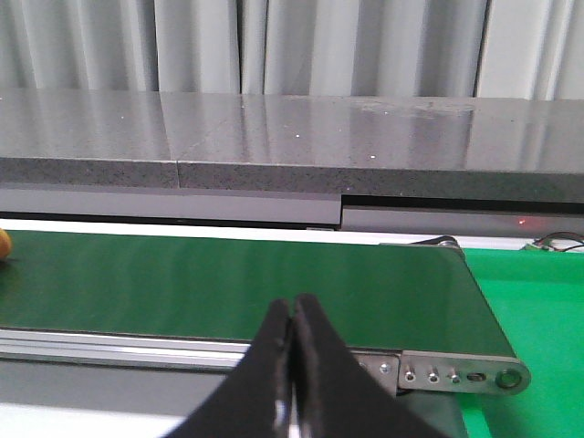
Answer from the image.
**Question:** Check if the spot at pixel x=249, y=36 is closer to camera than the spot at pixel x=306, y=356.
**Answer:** no

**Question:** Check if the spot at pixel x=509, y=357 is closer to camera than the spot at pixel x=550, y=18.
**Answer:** yes

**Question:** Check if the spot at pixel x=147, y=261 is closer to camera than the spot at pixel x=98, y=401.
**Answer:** no

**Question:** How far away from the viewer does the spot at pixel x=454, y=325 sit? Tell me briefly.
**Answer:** The spot at pixel x=454, y=325 is at a depth of 31.8cm.

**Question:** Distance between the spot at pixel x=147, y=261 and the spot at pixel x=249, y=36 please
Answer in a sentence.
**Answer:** The segment joining the spot at pixel x=147, y=261 and the spot at pixel x=249, y=36 has a length of 87.8cm.

